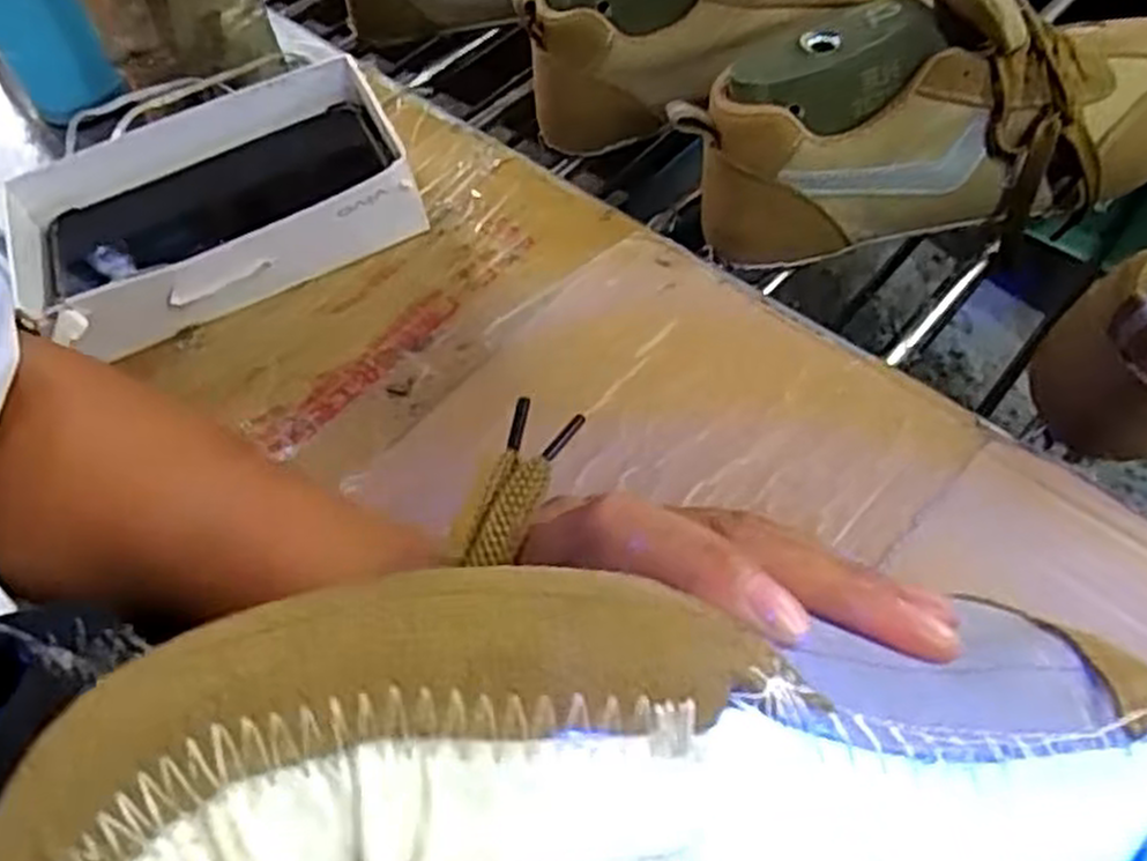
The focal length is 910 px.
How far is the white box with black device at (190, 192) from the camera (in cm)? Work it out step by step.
Edges: (14, 298), (398, 136)
True size: about 21.2 cm
Apparent size = sqrt((398 - 14)^2 + (298 - 136)^2) = 417 px
Depth = focal length * true size / apparent size = 910 * 21.2 / 417 = 46.3 cm
